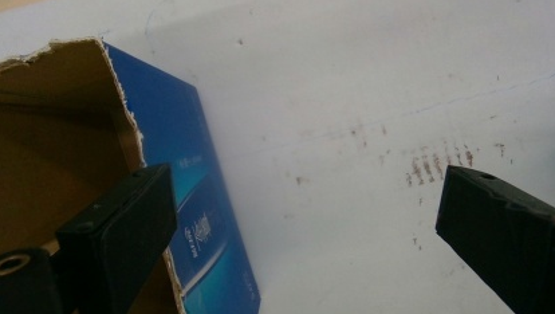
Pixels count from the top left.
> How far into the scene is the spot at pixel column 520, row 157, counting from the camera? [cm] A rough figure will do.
roughly 30 cm
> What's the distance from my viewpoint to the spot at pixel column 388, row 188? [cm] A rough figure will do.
roughly 31 cm
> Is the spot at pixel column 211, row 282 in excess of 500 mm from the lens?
nope
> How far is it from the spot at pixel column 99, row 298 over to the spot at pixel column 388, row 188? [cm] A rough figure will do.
roughly 30 cm
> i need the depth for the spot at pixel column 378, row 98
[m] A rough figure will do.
roughly 0.30 m
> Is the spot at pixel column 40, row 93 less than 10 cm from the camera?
nope
